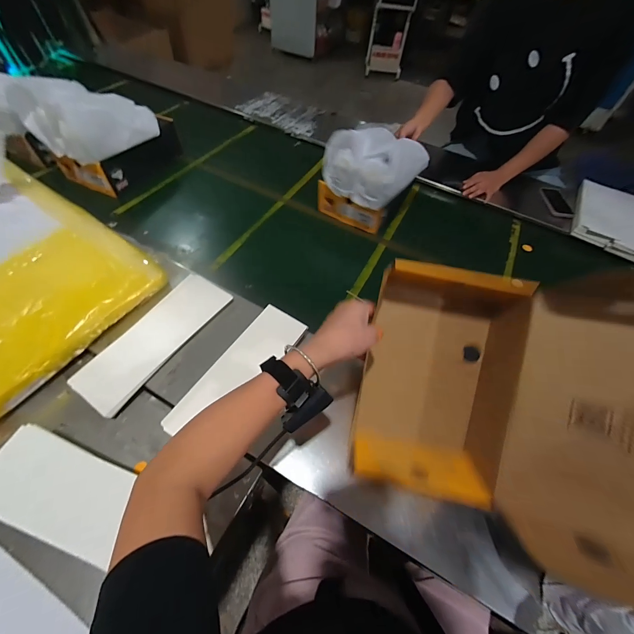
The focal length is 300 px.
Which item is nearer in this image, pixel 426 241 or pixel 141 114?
pixel 141 114

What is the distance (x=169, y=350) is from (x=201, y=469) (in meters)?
0.381

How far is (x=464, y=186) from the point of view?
103.0cm

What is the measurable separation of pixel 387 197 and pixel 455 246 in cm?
39.1

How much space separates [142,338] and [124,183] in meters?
0.604

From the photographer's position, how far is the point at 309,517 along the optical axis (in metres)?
0.562

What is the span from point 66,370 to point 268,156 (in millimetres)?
962

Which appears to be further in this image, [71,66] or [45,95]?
[71,66]

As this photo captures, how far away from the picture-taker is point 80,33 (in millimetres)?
1546

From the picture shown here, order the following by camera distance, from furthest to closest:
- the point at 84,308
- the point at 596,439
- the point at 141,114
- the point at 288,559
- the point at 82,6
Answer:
1. the point at 82,6
2. the point at 141,114
3. the point at 84,308
4. the point at 288,559
5. the point at 596,439

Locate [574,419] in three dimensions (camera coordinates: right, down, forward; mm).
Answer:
(340, 135, 394)

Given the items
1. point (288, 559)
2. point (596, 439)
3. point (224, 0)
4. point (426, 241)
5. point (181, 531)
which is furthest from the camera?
point (224, 0)

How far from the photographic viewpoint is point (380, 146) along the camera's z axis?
2.520 feet

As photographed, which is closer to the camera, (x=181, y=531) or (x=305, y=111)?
(x=181, y=531)

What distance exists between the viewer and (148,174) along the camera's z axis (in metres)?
0.978

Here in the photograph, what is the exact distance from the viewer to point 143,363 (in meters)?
0.587

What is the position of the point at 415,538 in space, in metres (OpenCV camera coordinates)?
(0.158, 0.356, 0.479)

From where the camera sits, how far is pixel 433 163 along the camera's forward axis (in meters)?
1.356

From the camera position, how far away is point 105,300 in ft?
1.978

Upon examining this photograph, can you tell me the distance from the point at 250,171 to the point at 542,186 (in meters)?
1.114

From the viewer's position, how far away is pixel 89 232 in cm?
70.8

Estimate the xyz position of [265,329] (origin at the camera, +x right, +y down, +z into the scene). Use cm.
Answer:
(-10.5, 2.5, 61.4)

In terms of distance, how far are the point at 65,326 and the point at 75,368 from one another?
0.293ft
